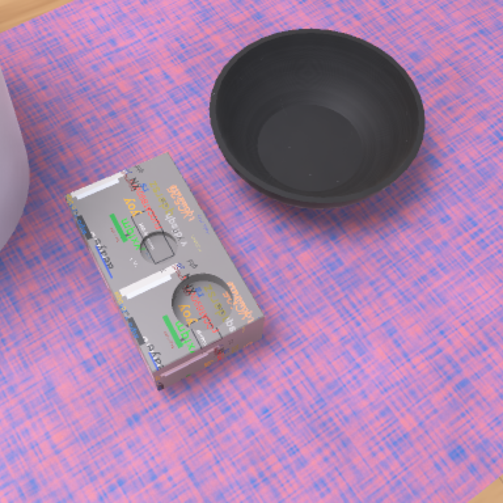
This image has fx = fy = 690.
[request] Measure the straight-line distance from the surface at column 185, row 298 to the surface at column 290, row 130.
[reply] 117 mm
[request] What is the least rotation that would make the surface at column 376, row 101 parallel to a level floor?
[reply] 52°
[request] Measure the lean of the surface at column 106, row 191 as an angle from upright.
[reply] 90°
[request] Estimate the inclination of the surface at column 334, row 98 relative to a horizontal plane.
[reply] 35°
